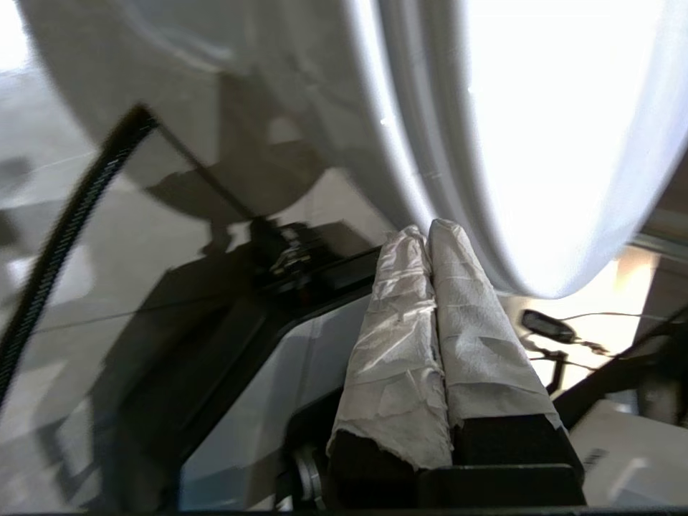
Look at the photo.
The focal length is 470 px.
What distance is pixel (139, 264) from the camera at?
57.2 cm
What distance is pixel (1, 213) from the camera at?
48.6 cm
What distance is pixel (311, 411) from the camera at?
47.2 cm
What distance is pixel (237, 157) from the camera at?
60.5 cm
What distance is pixel (279, 133) from the camera at?
63.2 cm
What distance is pixel (19, 410) from the camera at?
54.5 cm
Find the distance between pixel (83, 94) and the camera.
49.9 cm
